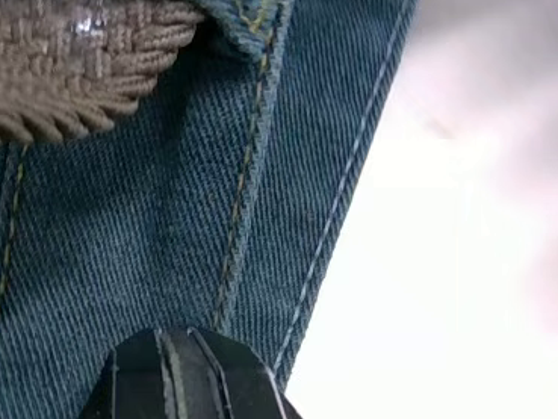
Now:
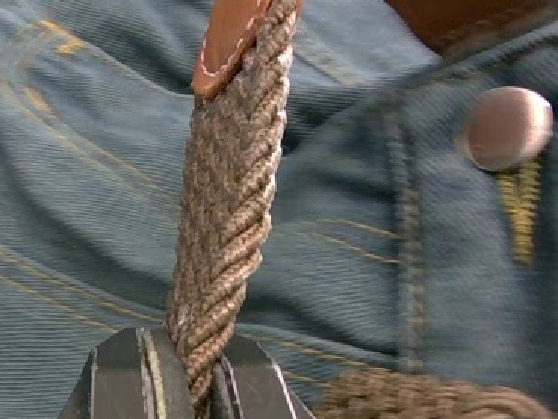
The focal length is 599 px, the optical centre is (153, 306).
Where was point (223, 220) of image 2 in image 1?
moved
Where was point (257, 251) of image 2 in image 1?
moved
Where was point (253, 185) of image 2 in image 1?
moved
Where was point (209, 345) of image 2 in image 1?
moved
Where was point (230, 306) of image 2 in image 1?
moved
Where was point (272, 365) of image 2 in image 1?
on the gripper
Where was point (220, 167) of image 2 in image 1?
moved
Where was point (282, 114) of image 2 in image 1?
moved
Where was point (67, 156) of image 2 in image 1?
out of view
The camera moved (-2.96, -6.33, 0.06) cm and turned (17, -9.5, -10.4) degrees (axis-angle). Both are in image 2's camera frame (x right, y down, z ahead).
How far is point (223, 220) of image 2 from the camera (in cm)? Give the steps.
Same point in image 1: it moved, so can't triangulate
Depth ≈ 7.8 cm
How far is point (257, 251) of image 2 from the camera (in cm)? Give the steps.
Same point in image 1: it moved, so can't triangulate
Depth ≈ 7.7 cm
